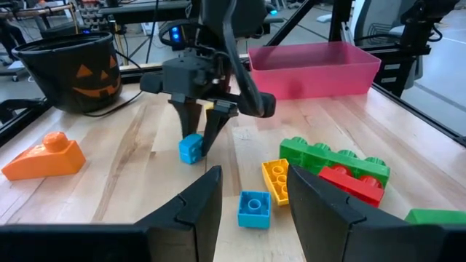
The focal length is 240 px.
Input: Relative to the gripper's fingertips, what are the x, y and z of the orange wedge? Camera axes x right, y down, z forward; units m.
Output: (-0.264, 0.013, 0.202)
